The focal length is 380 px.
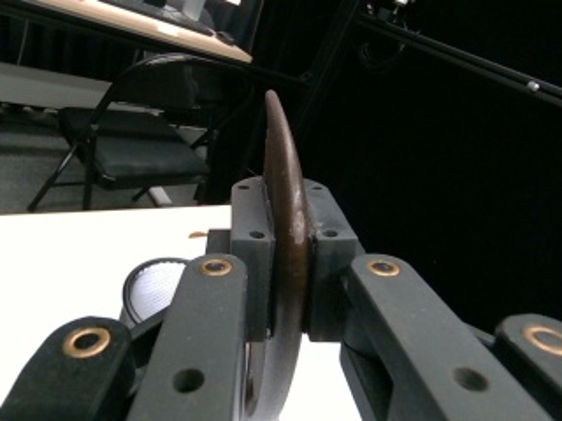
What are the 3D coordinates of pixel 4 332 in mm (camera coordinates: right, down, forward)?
(-230, 102, 298)

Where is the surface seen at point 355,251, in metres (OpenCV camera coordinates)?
(0.016, 0.009, 0.086)

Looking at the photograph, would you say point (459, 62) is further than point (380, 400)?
Yes

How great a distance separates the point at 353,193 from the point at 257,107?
49.0cm

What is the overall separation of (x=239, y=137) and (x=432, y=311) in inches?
58.89

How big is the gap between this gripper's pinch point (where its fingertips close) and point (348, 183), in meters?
1.378

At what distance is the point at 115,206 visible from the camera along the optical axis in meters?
1.505

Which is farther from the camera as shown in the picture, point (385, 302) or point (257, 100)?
point (257, 100)

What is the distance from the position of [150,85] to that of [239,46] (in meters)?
0.862

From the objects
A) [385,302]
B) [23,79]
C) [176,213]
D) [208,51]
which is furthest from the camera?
[23,79]

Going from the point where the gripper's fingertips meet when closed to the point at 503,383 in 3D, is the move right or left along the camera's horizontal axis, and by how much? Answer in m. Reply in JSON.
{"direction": "right", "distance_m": 0.028}

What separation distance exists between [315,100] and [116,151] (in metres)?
0.751

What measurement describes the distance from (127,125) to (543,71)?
1208 mm

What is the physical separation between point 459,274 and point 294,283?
1.281 m

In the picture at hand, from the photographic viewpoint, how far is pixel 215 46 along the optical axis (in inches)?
51.17

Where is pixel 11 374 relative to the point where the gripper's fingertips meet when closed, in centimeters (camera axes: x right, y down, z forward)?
(-20.8, 12.4, 16.3)

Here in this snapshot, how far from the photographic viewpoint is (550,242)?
3.504 ft

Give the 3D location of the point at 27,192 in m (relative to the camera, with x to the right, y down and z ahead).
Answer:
(-0.967, -0.070, 1.372)

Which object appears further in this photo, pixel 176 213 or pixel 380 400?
pixel 176 213

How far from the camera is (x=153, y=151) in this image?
3.795 ft

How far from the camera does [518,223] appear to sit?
1.112 metres

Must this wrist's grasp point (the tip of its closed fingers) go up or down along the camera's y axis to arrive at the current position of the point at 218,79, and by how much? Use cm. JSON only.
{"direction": "up", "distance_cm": 37.3}

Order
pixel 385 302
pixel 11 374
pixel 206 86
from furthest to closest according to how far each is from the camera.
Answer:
pixel 206 86
pixel 11 374
pixel 385 302

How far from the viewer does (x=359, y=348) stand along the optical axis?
3.09 inches

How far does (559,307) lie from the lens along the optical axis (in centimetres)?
106.5

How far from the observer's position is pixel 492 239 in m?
1.158

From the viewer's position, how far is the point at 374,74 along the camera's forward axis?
1.352m
